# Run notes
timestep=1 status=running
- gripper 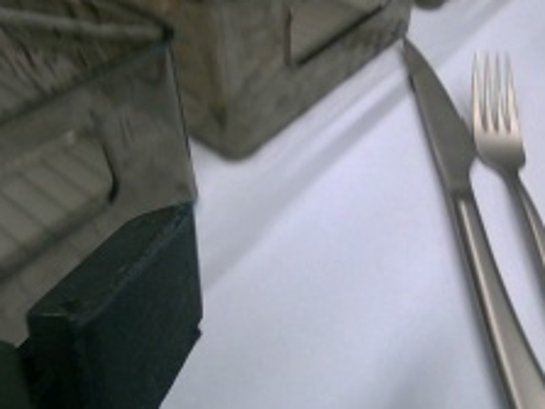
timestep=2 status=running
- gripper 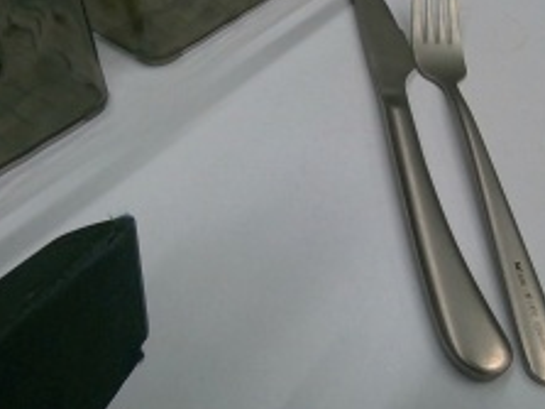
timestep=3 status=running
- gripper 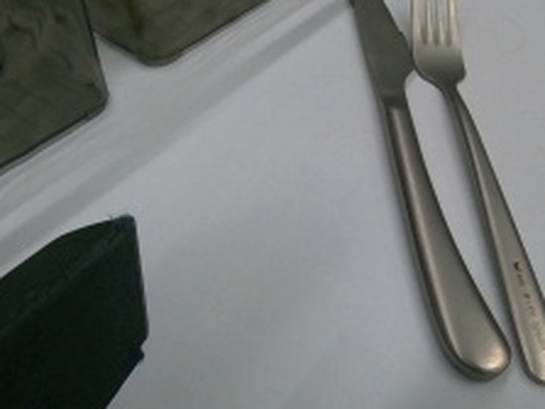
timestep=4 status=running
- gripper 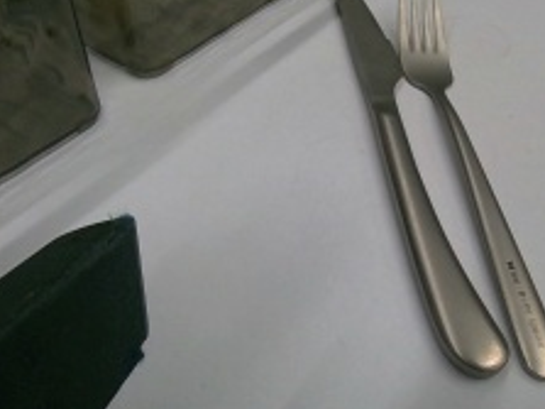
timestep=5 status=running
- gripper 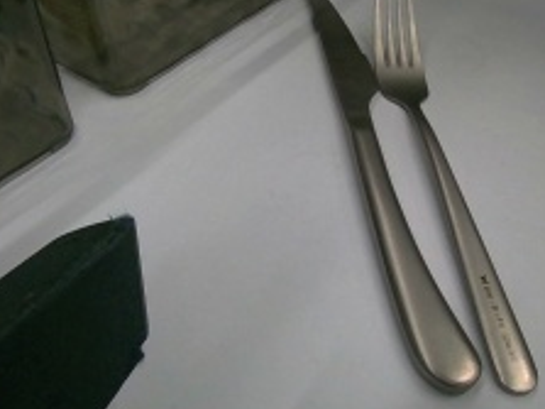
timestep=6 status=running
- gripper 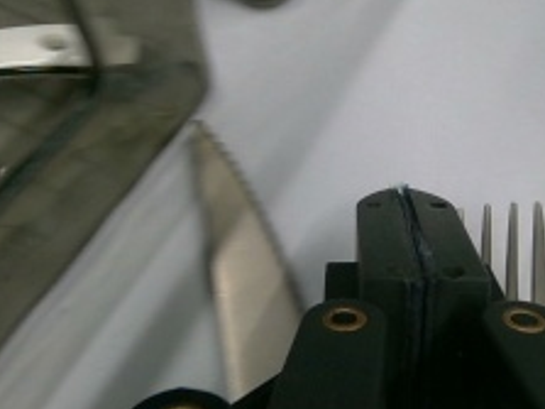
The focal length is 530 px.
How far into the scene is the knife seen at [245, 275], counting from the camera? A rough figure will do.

~12 centimetres.

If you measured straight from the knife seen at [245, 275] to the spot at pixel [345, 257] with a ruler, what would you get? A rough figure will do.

~2 centimetres.

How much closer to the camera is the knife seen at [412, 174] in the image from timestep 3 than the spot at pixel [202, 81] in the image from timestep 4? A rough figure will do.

5 centimetres.

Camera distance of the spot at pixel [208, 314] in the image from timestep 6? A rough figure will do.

~12 centimetres.

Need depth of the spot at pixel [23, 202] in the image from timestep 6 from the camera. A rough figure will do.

~10 centimetres.

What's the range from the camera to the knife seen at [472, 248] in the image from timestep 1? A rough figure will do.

~20 centimetres.

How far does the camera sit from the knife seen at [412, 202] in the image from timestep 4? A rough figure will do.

~18 centimetres.

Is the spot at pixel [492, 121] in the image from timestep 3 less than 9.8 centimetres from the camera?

Nope.

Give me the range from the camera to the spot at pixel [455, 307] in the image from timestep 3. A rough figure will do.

~15 centimetres.

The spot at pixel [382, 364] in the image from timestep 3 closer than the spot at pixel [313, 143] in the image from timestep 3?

Yep.

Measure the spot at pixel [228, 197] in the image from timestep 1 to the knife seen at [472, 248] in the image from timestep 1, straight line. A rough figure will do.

~10 centimetres.

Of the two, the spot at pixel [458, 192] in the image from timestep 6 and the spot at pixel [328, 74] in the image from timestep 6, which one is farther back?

The spot at pixel [328, 74] in the image from timestep 6.

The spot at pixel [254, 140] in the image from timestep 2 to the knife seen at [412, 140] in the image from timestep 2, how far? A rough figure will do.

~6 centimetres.

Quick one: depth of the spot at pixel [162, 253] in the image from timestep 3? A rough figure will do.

~17 centimetres.

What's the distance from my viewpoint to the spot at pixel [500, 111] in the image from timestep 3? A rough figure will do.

~22 centimetres.

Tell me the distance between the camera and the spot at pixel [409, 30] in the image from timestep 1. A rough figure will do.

~31 centimetres.

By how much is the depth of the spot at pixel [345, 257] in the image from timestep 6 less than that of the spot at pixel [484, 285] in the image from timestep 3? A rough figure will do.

4 centimetres.

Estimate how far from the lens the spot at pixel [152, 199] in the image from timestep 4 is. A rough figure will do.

~19 centimetres.

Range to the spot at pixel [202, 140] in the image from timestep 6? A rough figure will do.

~14 centimetres.

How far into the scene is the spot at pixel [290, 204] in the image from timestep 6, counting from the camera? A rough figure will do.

~13 centimetres.

